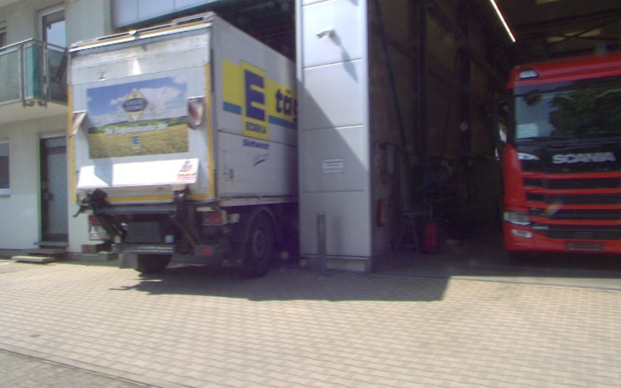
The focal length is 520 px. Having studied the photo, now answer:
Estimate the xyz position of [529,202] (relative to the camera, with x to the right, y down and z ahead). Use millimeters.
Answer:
(3516, 130, 8794)

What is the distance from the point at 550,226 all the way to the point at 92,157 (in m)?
7.20

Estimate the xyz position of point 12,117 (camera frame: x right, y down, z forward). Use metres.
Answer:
(-7.01, -1.73, 11.83)

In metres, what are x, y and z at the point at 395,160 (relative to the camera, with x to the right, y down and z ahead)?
(1.78, -0.69, 11.40)

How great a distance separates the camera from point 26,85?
10063 millimetres

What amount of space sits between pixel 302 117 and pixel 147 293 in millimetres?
3737

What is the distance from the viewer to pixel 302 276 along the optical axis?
27.3ft

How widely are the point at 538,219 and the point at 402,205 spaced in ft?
11.1

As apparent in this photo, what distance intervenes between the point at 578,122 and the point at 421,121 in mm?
4290

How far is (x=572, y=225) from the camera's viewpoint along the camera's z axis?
28.1 ft

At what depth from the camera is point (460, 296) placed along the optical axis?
683 cm

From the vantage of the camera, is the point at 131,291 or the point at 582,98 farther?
the point at 582,98

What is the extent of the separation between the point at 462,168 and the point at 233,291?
1243cm

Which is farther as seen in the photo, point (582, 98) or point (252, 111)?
point (582, 98)

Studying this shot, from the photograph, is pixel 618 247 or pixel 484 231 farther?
pixel 484 231

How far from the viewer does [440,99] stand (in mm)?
16122

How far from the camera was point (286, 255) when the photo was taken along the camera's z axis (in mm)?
11401

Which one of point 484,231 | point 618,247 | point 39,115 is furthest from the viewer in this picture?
point 484,231

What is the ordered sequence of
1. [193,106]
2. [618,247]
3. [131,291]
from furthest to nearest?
[618,247] → [131,291] → [193,106]

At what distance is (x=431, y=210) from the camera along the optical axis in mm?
11881

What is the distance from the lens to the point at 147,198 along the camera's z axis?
7.28 meters

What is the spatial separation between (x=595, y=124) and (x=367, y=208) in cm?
473

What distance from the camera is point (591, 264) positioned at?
977cm
